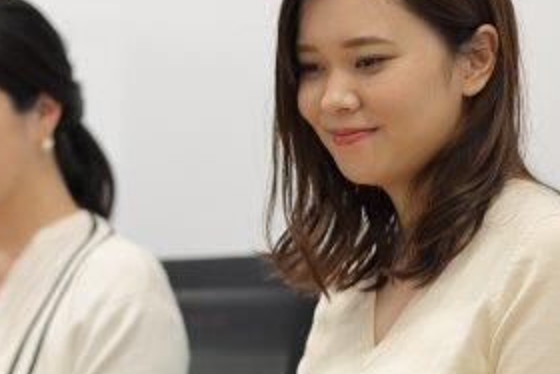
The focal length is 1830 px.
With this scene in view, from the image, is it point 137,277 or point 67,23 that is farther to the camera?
point 67,23

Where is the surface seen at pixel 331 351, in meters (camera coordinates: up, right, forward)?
(-0.19, 0.06, 2.13)

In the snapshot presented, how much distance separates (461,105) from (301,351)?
711 mm

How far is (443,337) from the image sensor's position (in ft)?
6.33

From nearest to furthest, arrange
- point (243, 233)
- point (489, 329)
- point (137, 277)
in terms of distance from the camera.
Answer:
point (489, 329) < point (137, 277) < point (243, 233)

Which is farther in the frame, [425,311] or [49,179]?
[49,179]

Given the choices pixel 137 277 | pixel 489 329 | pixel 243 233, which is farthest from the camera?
pixel 243 233

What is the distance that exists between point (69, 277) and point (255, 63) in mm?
897

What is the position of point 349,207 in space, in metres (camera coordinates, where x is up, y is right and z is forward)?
(-0.02, 0.08, 2.19)

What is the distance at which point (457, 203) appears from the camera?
6.51 ft

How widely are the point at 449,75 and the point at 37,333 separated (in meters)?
1.05

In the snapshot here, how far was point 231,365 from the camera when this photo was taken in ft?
9.11

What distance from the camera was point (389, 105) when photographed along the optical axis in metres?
1.98

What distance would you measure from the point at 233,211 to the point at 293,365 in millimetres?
1063

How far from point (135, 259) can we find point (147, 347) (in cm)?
17

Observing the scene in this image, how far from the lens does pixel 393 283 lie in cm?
212

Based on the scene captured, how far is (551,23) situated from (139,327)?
820 millimetres

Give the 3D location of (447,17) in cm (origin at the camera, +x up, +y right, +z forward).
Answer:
(19, 18, 202)

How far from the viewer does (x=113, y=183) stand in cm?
318

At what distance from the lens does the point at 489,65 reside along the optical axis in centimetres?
204

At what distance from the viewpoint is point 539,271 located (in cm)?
187

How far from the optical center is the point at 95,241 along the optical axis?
9.68ft

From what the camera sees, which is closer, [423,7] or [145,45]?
[423,7]
